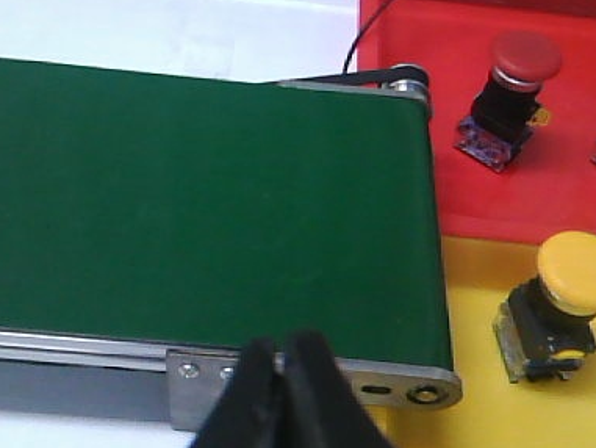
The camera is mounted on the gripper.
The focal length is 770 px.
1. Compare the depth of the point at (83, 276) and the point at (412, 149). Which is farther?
the point at (412, 149)
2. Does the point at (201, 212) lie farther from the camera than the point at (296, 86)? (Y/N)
N
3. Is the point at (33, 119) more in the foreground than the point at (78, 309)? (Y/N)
N
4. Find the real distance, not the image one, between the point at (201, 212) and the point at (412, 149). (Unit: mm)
107 millimetres
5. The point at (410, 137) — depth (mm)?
372 millimetres
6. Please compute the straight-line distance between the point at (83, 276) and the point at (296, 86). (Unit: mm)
146 millimetres
